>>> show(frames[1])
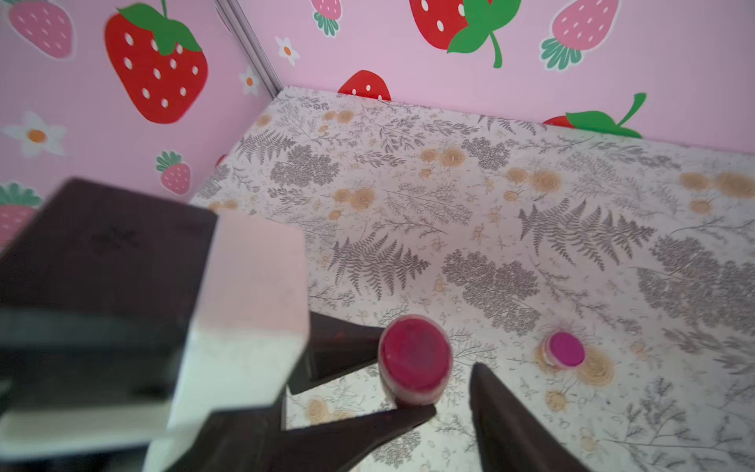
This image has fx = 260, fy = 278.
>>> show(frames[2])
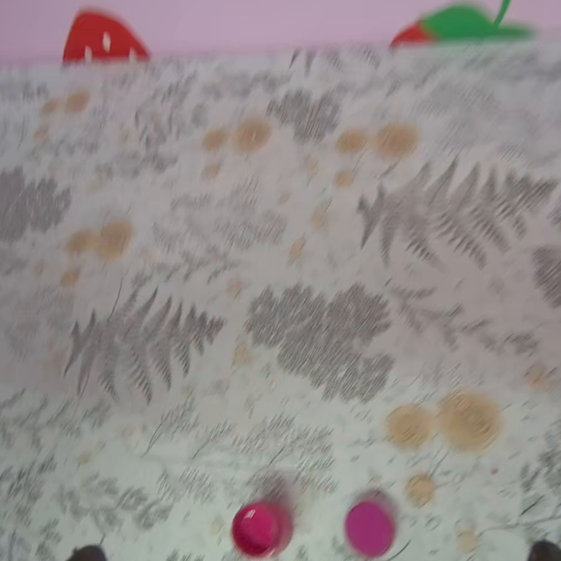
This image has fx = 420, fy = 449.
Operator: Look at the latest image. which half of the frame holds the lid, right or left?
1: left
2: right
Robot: 2
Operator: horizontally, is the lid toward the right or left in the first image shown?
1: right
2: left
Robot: 1
